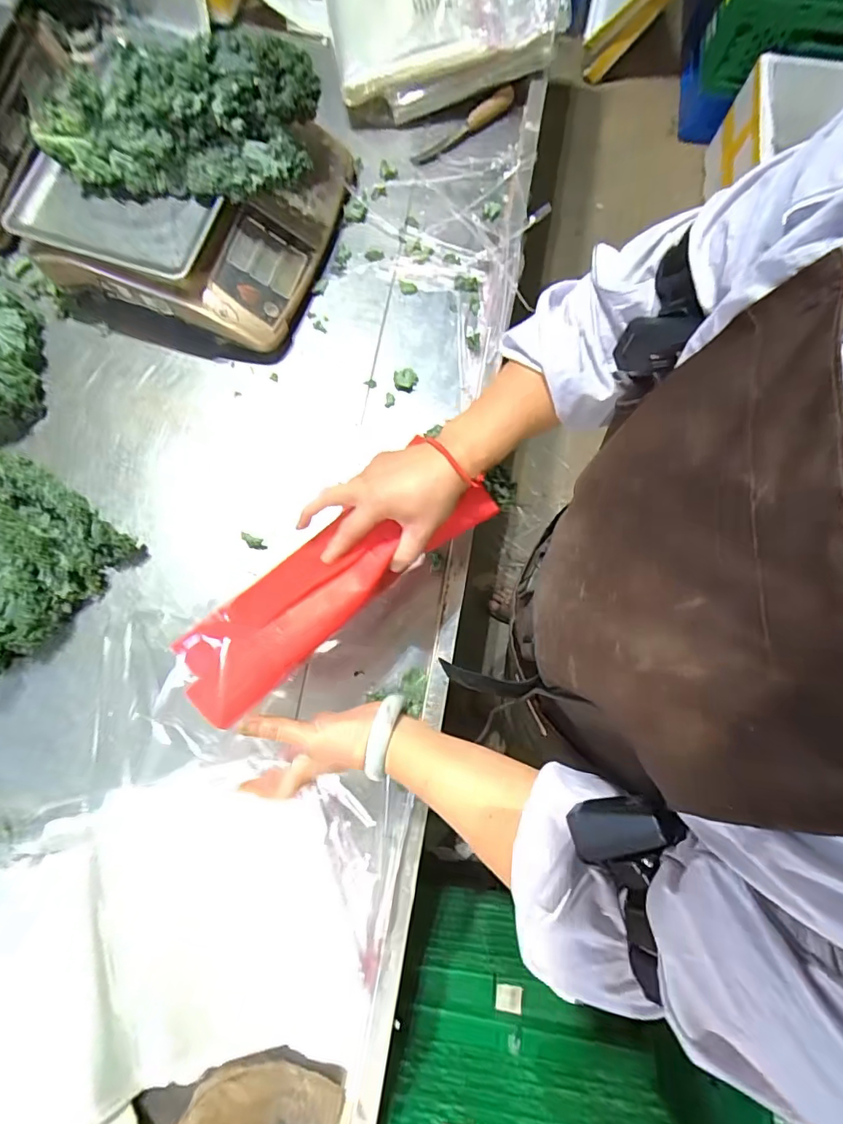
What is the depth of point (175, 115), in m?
0.558
